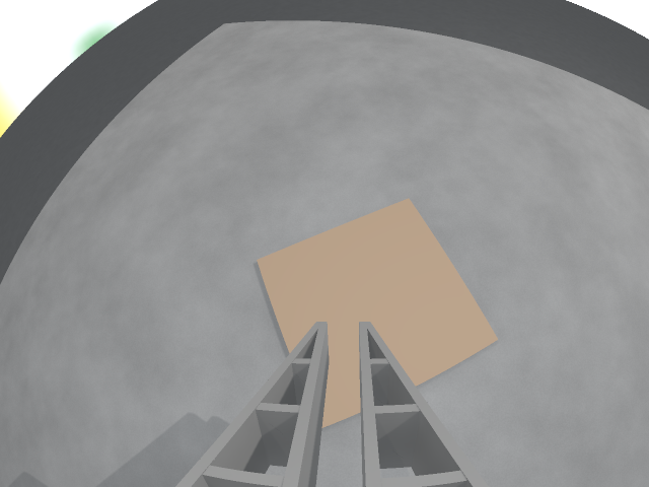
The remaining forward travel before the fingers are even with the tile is 7 cm.
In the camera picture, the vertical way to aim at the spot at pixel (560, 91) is up.
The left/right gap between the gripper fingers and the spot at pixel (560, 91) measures 22 cm to the right.
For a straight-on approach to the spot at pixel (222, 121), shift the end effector 11 cm to the left and 10 cm up.
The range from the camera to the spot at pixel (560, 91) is 26 cm.
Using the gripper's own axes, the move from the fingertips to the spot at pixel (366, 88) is 2 cm to the right, 13 cm up and 20 cm forward.
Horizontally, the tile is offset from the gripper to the right.
